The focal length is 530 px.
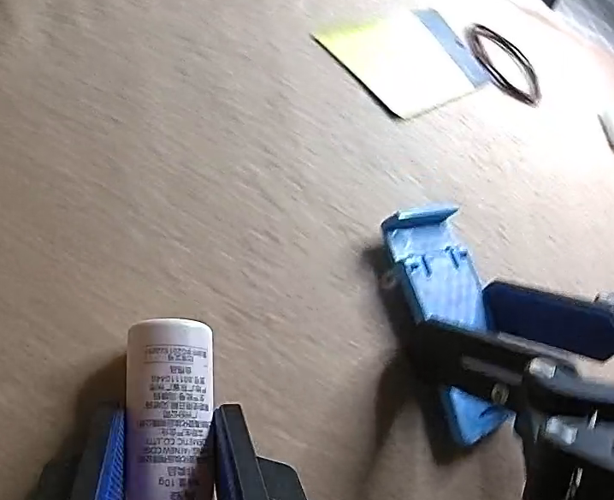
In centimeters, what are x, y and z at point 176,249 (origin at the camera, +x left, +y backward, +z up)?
(3.8, -14.9, 0.0)

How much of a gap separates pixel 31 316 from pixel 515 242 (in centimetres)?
19.4

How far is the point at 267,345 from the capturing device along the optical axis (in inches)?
5.92

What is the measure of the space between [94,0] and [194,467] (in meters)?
0.170

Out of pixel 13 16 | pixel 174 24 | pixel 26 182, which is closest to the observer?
pixel 26 182

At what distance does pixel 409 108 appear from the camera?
8.78 inches

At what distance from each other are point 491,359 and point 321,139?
9.7 cm

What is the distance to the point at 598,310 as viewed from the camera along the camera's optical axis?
0.163 metres

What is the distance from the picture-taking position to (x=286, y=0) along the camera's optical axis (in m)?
0.220

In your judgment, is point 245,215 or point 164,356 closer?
point 164,356

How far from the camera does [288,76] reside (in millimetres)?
198

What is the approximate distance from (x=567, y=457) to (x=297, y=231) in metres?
0.106

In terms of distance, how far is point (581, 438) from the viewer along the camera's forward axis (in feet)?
0.367

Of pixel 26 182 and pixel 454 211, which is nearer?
pixel 26 182

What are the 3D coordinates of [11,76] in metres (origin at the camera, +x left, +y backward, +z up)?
(0.094, -0.147, 0.060)

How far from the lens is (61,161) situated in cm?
14.3

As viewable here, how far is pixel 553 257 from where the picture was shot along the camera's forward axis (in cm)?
23.3

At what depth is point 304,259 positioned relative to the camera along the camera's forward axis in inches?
6.59

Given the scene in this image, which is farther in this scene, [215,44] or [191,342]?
[215,44]

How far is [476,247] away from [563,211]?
0.272 ft

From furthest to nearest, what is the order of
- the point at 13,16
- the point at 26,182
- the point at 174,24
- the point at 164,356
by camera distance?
the point at 174,24, the point at 13,16, the point at 26,182, the point at 164,356

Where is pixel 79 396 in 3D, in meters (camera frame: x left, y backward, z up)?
(0.057, -0.121, -0.038)

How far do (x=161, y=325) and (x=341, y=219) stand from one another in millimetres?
85
